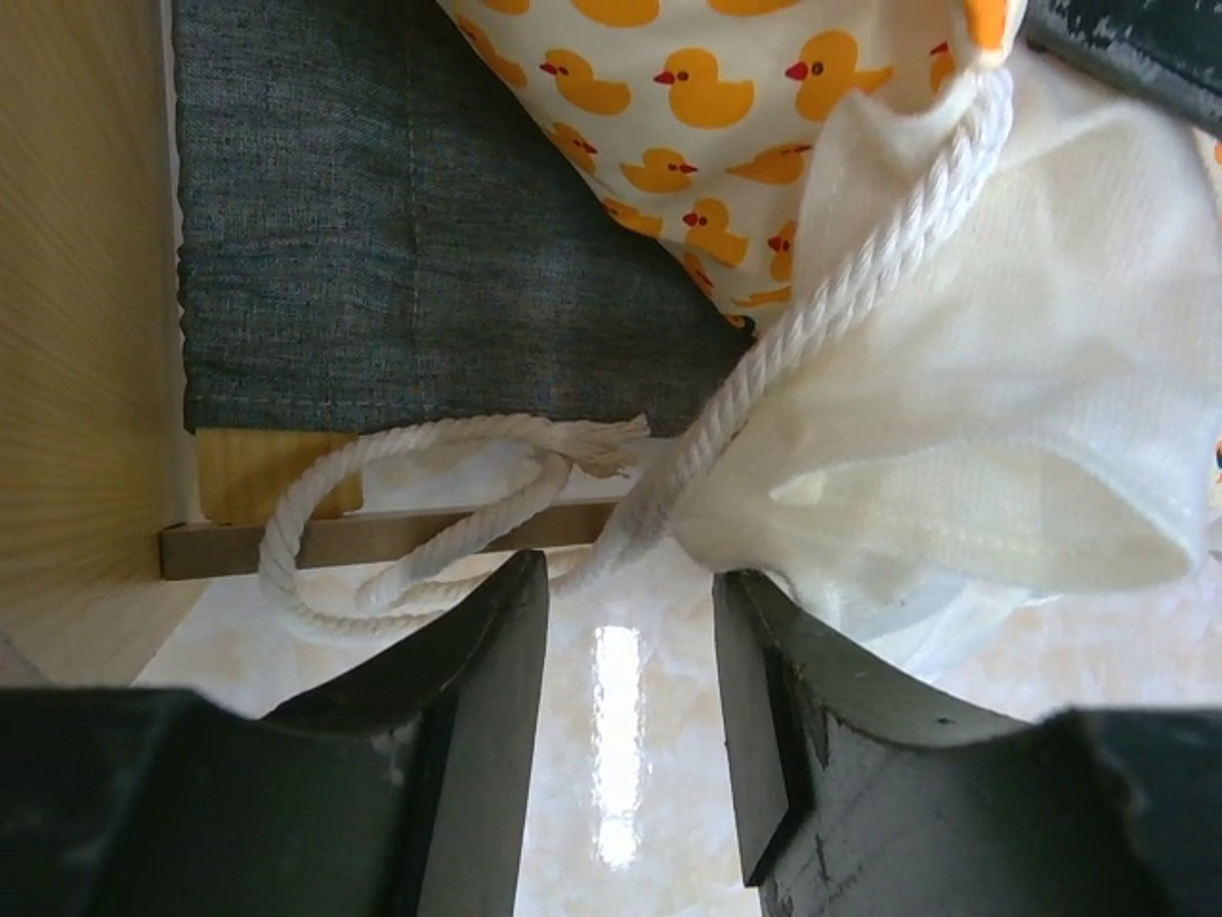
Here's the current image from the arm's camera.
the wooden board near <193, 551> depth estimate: 0.141m
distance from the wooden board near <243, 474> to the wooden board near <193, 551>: 0.020m
